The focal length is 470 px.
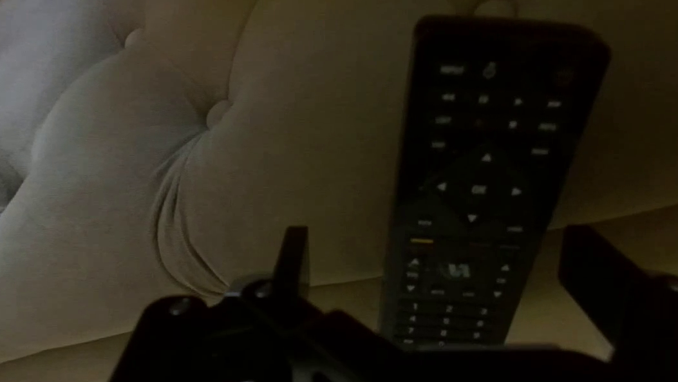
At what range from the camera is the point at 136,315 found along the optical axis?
0.843 ft

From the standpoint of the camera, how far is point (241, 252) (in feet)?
0.746

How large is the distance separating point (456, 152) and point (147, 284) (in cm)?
17.3

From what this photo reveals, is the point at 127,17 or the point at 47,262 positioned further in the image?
the point at 127,17

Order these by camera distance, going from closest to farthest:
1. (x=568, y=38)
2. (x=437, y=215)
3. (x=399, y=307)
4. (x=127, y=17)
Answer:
(x=568, y=38) → (x=437, y=215) → (x=399, y=307) → (x=127, y=17)

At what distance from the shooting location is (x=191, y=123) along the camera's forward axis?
0.905 ft

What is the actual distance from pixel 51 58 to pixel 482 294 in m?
0.363

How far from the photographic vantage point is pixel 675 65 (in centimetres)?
17.8

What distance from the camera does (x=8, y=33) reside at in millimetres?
422

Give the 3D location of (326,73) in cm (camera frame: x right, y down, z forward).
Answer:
(-0.6, -5.7, 22.6)

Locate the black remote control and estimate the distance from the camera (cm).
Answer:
[488,173], 15.7 cm

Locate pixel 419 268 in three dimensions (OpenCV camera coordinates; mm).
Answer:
(32, 30, 185)

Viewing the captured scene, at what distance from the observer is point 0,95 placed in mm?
381

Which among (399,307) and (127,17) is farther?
(127,17)

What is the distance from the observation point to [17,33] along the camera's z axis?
0.414 meters

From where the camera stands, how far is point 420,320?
0.662 ft

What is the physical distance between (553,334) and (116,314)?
24.1 cm

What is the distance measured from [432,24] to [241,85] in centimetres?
15.0
